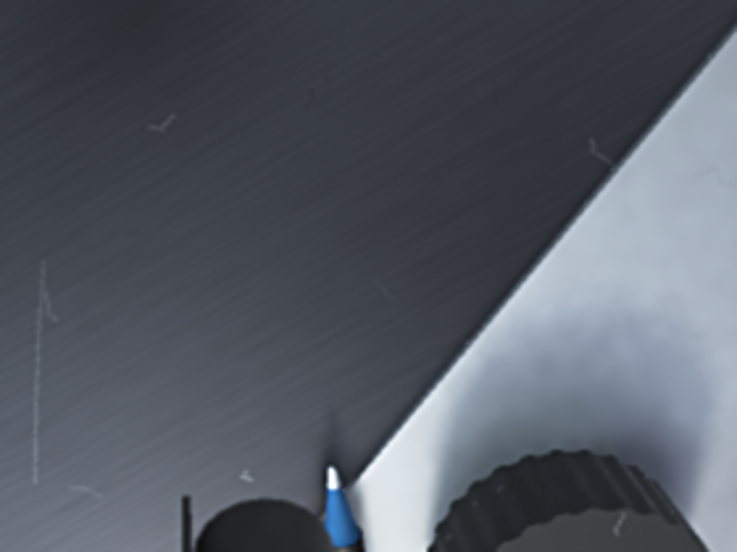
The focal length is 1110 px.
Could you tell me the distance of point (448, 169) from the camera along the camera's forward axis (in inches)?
7.94

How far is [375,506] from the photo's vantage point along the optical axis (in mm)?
225

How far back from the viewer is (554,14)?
7.64 inches

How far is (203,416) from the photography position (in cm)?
21.3

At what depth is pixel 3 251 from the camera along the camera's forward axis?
0.192 metres

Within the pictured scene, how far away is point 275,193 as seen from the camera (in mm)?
197

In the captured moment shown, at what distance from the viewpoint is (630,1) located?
0.196 meters

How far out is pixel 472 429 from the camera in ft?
0.729

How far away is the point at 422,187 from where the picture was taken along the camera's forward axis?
20.2cm
